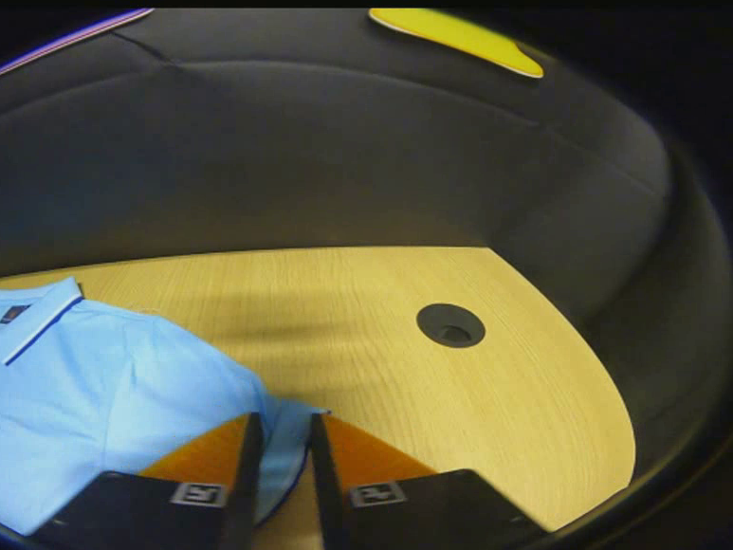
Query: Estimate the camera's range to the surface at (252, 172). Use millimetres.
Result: roughly 230 millimetres
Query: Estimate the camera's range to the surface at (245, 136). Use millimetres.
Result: roughly 202 millimetres
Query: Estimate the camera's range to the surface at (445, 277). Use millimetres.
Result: roughly 311 millimetres
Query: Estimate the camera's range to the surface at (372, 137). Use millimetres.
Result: roughly 241 millimetres
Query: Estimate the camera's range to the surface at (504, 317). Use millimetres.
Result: roughly 270 millimetres
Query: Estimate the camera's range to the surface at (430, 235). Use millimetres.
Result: roughly 359 millimetres
